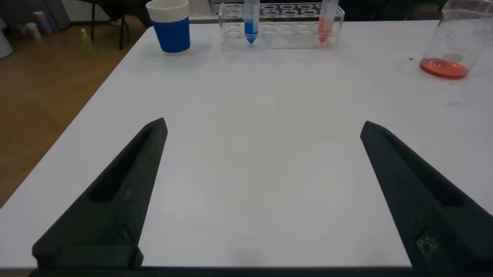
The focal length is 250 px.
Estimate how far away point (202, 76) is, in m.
0.437
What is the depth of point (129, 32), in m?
2.557
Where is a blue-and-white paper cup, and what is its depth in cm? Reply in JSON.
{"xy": [173, 33], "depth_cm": 46.7}
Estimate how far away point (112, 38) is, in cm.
245.8
